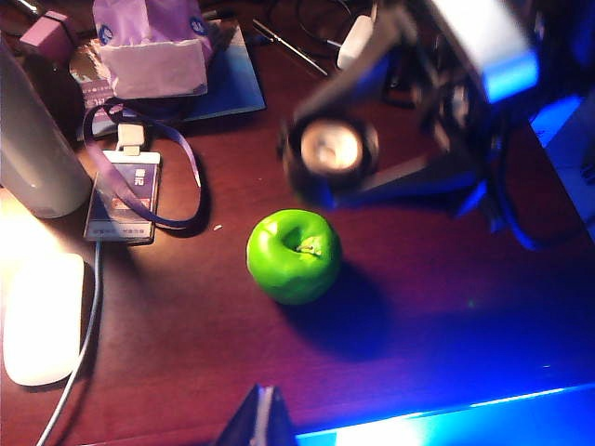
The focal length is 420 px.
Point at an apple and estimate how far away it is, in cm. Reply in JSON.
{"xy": [295, 255], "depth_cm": 33.3}
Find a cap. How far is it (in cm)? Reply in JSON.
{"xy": [330, 151], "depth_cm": 27.5}
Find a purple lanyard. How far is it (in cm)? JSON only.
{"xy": [122, 190], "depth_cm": 42.1}
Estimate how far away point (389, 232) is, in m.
0.429
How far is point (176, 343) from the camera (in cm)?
36.3
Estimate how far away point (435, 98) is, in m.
0.268
